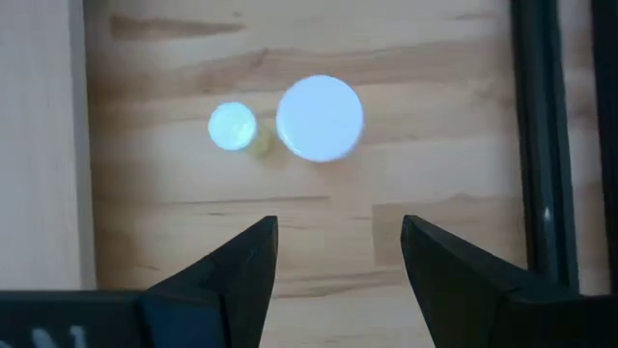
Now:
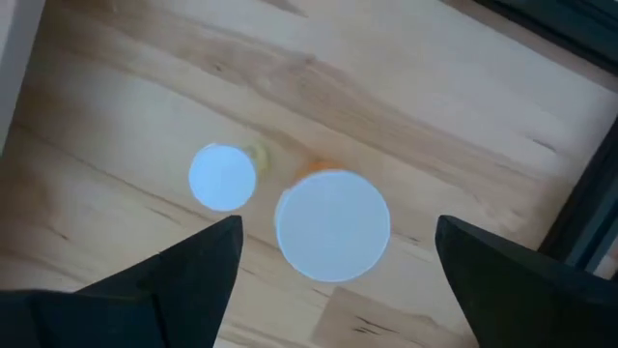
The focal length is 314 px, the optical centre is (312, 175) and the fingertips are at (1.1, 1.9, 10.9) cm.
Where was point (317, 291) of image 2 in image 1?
[359, 218]
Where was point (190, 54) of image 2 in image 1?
[185, 91]
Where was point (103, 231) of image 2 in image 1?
[181, 249]
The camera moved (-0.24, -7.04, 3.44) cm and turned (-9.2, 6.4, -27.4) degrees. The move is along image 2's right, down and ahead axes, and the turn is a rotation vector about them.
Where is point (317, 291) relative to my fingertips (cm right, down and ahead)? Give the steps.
In image 1: (359, 218)
Lens distortion: small
With the camera's turn undone = (359, 218) rotated by (9.2, -6.4, 27.4) degrees = (312, 177)
Shift in y = 177 - 291 = -114 px
Pixels from centre = 177 - 175 = 2 px
Depth = (focal length * move down - pixels from centre * move ahead) / shift = (314 * (-7.04) - 2 * 3.44) / (-114) = (-2210.56 - 6.88) / (-114) = -2217.44 / (-114) = 19.5 cm
Right of the camera = (x - centre x) * depth / focal length = (317 - 312) * 19.5 / 314 = 0.3 cm
Down from the camera = (y - centre y) * depth / focal length = (291 - 175) * 19.5 / 314 = 7.2 cm
From the fingertips = (right, down, depth) - fingertips = (0.3, 7.2, 19.5) - (1.1, 1.9, 10.9) = (-0.8, 5.3, 8.6) cm
Would closing now pinch that exact spot? no
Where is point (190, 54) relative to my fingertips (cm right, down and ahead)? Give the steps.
In image 1: (185, 91)
Lens distortion: small
With the camera's turn undone = (185, 91) rotated by (9.2, -6.4, 27.4) degrees = (206, -35)
Shift in y = -35 - 54 = -89 px
Pixels from centre = -35 - 175 = -210 px
Depth = (focal length * move down - pixels from centre * move ahead) / shift = (314 * (-7.04) - (-210) * 3.44) / (-89) = (-2210.56 - (-722.4)) / (-89) = -1488.16 / (-89) = 16.7 cm
Right of the camera = (x - centre x) * depth / focal length = (190 - 312) * 16.7 / 314 = -6.5 cm
Down from the camera = (y - centre y) * depth / focal length = (54 - 175) * 16.7 / 314 = -6.4 cm
From the fingertips = (right, down, depth) - fingertips = (-6.5, -6.4, 16.7) - (1.1, 1.9, 10.9) = (-7.6, -8.3, 5.8) cm
Would closing now pinch that exact spot? no
